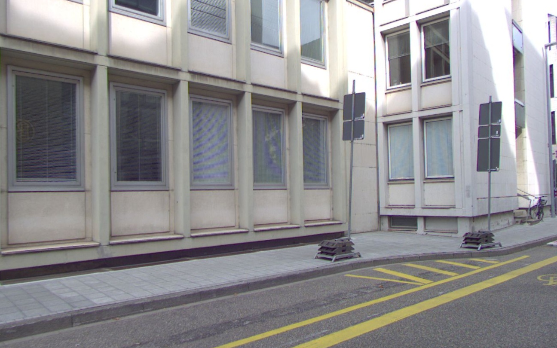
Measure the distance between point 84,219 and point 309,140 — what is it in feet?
25.3

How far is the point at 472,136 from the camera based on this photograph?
1404 centimetres

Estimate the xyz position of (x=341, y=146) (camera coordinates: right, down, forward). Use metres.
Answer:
(1.94, -0.83, 13.75)

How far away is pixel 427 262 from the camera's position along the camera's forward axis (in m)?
9.97

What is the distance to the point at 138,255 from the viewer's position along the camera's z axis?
8.85 metres

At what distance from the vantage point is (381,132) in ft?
52.4

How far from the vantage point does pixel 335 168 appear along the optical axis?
13.8 metres

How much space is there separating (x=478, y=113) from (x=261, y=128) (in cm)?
736

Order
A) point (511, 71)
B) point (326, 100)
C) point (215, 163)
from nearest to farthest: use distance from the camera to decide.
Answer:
point (215, 163) < point (326, 100) < point (511, 71)

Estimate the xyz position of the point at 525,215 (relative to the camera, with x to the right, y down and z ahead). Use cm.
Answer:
(1002, 165, 1856)

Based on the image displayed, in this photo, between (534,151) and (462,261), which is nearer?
(462,261)

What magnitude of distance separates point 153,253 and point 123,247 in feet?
2.72

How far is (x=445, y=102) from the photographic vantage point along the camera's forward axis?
1458cm

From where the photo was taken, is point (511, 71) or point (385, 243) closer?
point (385, 243)

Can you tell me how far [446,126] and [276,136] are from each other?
605 cm

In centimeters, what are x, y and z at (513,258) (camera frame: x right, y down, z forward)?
(536, 187, 1039)

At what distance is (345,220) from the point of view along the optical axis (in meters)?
13.6

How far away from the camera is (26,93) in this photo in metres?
9.47

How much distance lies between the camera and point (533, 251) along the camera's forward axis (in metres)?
11.6

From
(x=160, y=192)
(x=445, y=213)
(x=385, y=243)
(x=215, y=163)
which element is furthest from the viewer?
(x=445, y=213)

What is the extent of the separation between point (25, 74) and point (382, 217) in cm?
1241

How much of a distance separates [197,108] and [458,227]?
9.42 meters

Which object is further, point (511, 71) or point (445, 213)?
point (511, 71)
